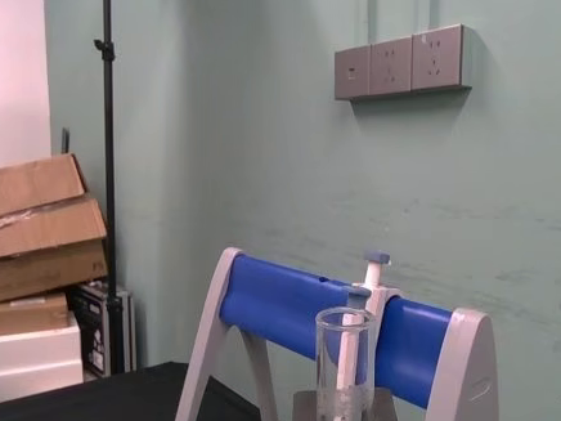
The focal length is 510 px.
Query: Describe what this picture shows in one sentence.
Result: A blue and light grey rack stands with a clear glass container in front of it, near a black surface, with cardboard boxes stacked at the left and outlets on a pale green wall.
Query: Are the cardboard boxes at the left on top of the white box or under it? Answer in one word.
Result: On
Query: Which is closer to where the photo was taken from, the point at [19, 287] or the tube at [342, 406]? Answer in a sentence.
Result: Looking at the point at [19, 287] and the tube at [342, 406], what sits nearer the lens is the tube at [342, 406].
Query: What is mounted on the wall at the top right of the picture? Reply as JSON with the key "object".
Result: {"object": "power outlets"}
